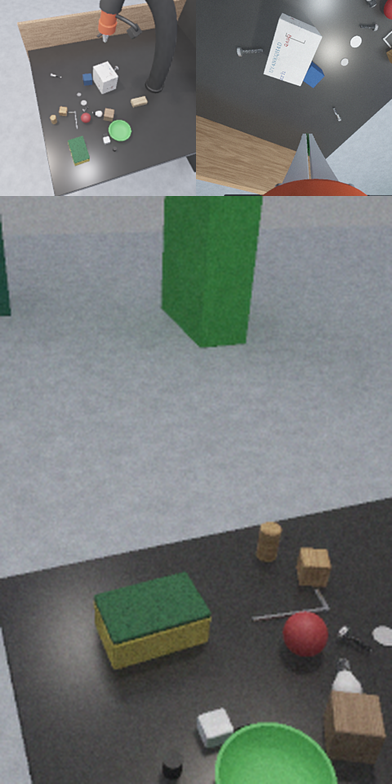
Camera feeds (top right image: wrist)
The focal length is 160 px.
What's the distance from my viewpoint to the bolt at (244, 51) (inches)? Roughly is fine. About 14 inches.
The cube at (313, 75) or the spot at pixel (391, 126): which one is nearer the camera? The cube at (313, 75).
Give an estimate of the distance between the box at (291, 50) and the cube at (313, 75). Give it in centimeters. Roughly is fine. About 10 centimeters.
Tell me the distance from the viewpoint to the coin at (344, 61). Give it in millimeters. About 386 millimeters.
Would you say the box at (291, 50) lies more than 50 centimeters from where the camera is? Nope.
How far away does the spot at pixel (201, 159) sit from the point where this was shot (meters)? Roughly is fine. About 0.40 meters.
